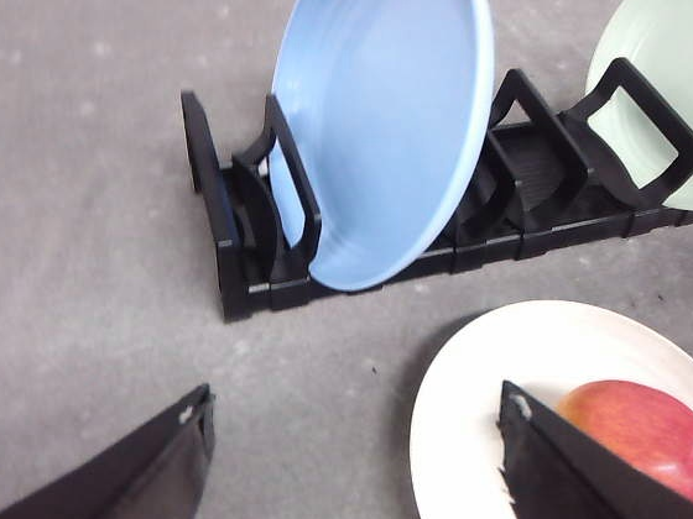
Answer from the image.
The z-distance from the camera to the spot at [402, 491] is 302 mm.
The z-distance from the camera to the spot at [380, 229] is 326 mm.
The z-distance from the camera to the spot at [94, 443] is 297 mm.
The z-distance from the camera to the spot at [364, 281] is 299 mm.
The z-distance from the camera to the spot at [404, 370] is 344 mm.
